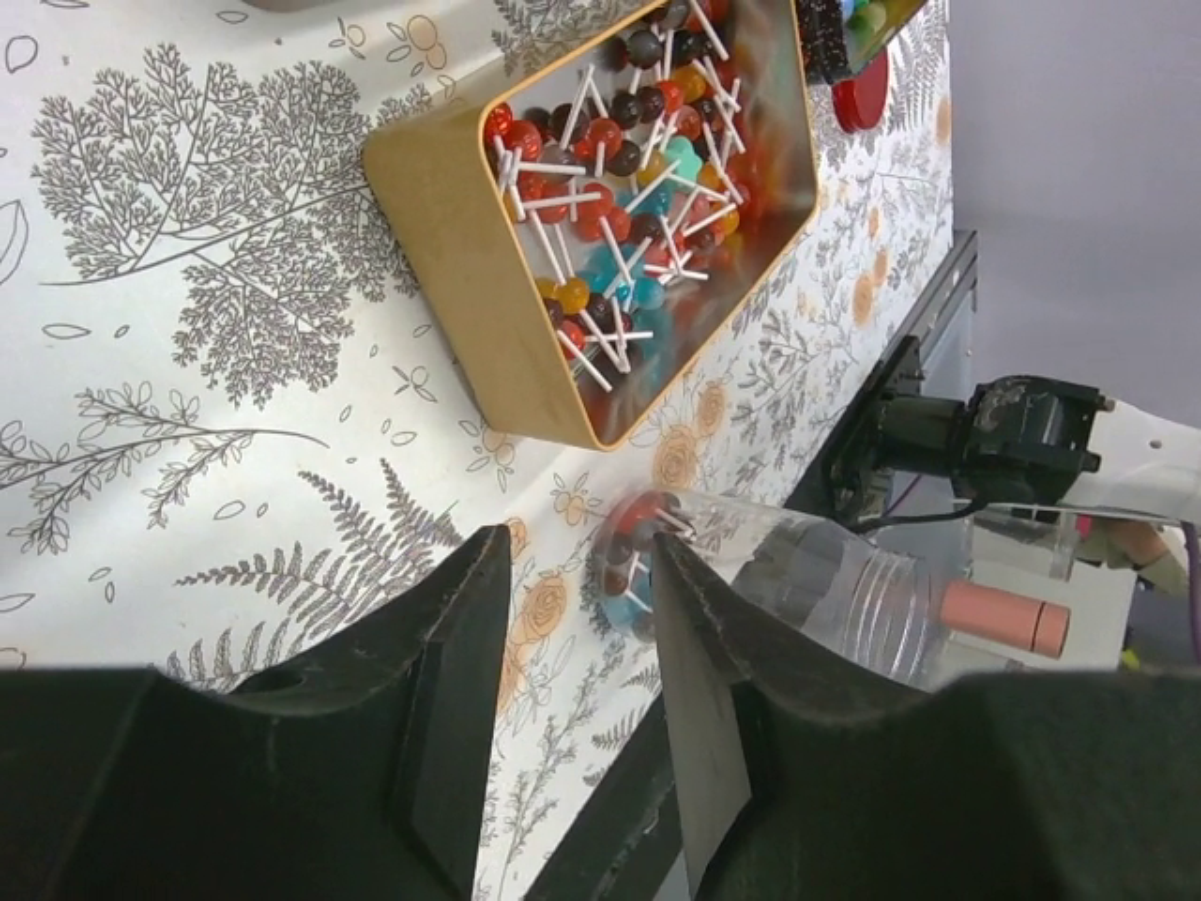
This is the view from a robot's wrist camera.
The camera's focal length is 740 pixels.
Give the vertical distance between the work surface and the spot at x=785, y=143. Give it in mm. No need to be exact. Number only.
36
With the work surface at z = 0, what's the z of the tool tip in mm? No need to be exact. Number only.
106
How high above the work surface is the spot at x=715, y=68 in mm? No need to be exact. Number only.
16
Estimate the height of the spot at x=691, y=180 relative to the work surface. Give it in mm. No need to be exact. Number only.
18
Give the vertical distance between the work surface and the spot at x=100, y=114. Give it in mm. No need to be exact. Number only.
0
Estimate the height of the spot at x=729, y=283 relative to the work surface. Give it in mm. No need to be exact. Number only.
39
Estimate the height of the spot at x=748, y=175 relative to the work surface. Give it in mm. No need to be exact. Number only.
18
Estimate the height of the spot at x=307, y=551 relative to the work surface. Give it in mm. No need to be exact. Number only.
0
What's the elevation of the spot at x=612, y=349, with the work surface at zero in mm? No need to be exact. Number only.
26
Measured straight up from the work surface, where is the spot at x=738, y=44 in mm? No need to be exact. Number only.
24
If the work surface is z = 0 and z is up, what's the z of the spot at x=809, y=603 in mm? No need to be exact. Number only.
101
